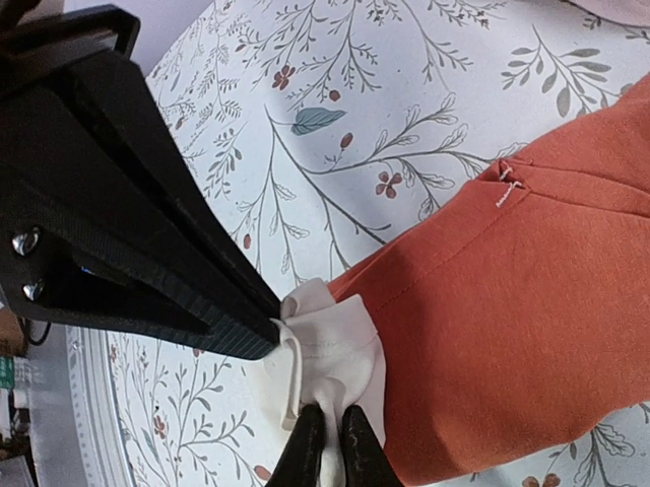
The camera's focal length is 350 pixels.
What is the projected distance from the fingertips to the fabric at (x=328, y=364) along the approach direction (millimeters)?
6 mm
